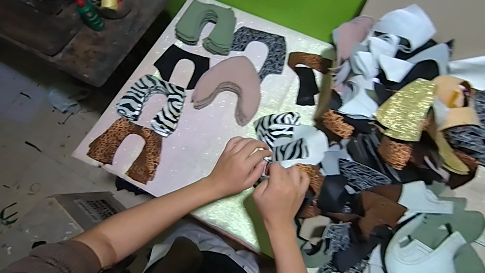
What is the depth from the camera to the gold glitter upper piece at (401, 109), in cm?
43.6
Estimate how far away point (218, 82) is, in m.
0.595
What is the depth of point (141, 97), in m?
0.578
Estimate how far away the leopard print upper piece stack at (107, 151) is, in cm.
57.6
